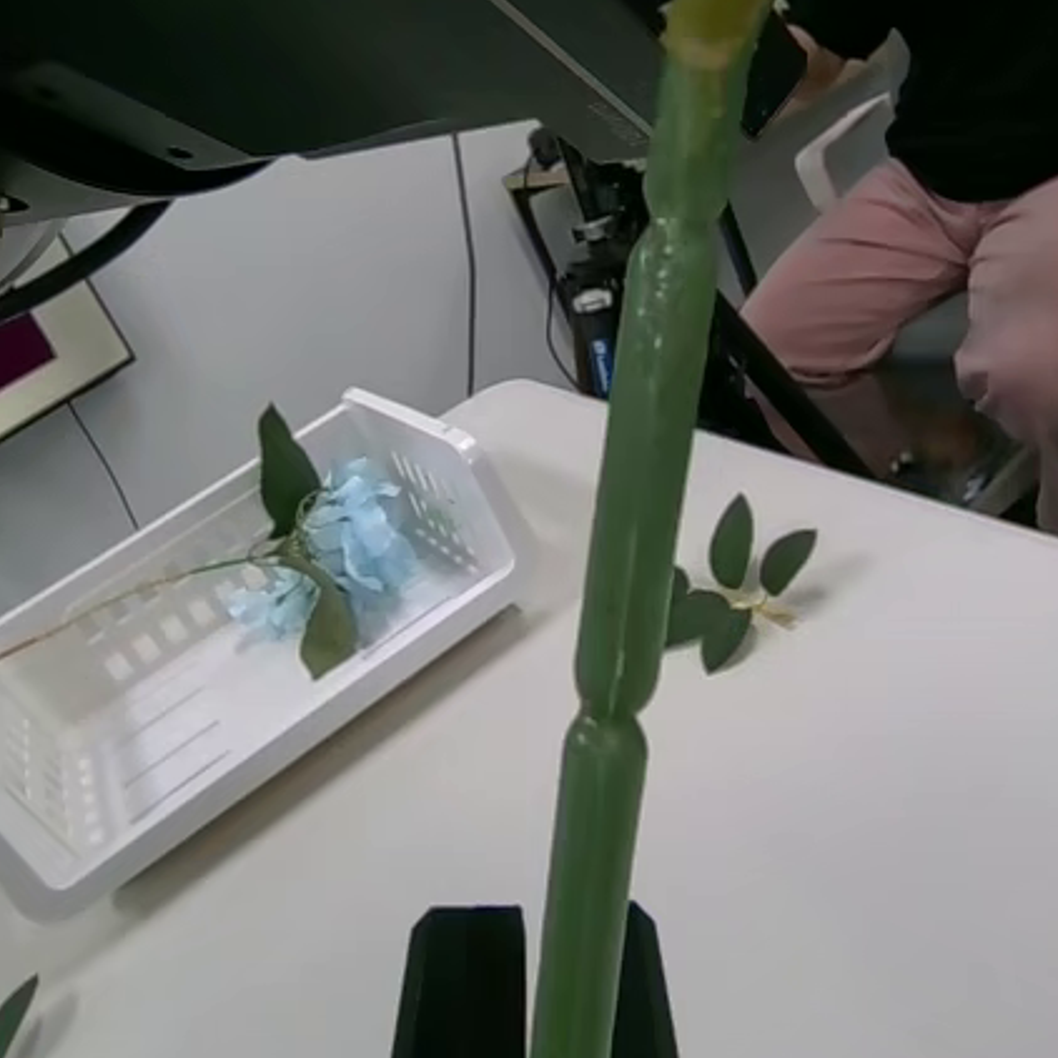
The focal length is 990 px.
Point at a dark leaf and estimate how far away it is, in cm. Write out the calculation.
Location: (788, 557)
Edge pixels: (762, 583), (814, 532)
Size in pixels = sqrt((814 - 762)^2 + (583 - 532)^2) = 73 px
Physical size ≈ 4.0 cm
Distance from the camera = focal length * physical size / size in pixels = 990 * 4.0 / 73 = 54.2 cm
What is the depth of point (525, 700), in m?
0.580
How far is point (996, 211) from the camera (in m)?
1.282
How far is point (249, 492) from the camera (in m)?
0.823
